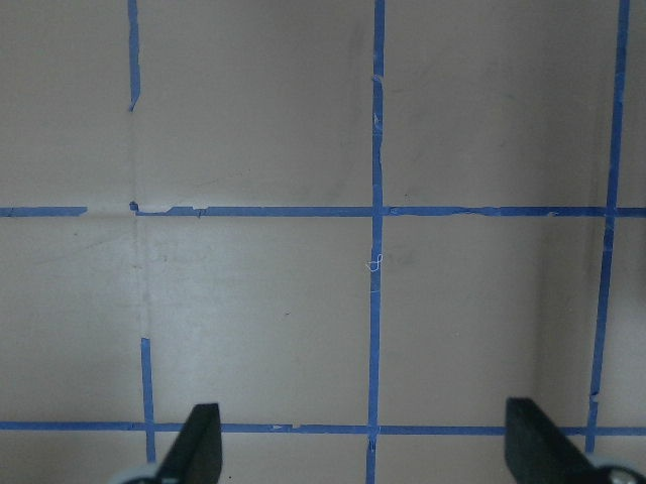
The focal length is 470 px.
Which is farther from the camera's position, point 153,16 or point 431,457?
point 431,457

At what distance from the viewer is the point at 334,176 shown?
1.573 ft

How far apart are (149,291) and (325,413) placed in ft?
0.757

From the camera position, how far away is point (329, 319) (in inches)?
19.67

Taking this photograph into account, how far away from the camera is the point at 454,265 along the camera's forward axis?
1.606 ft

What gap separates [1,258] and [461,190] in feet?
1.604

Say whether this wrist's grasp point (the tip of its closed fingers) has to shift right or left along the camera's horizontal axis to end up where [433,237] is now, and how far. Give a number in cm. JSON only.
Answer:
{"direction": "right", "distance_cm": 10.0}

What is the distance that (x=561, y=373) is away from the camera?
503 mm

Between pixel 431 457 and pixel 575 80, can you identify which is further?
pixel 431 457

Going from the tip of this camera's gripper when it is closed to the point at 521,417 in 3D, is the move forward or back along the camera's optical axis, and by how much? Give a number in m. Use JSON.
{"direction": "back", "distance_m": 0.027}

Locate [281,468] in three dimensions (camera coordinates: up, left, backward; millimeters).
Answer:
(-252, 49, -523)

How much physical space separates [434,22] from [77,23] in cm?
35.3

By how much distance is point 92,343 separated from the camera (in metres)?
0.507

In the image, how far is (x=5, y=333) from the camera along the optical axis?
0.508m

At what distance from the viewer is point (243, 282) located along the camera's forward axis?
0.496 metres

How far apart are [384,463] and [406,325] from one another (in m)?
0.160

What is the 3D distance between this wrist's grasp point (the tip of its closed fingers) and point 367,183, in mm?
342

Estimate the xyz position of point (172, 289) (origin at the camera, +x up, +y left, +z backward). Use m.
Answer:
(-0.051, 0.162, -0.498)

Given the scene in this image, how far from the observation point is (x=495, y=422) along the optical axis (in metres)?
0.511

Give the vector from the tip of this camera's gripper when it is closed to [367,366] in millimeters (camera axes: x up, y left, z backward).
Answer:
(-76, -34, -345)

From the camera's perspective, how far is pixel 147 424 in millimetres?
519

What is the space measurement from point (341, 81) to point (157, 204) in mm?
226

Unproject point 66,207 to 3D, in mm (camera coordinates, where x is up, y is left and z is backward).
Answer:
(36, 270, -488)

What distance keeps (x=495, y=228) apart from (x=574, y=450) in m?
0.393
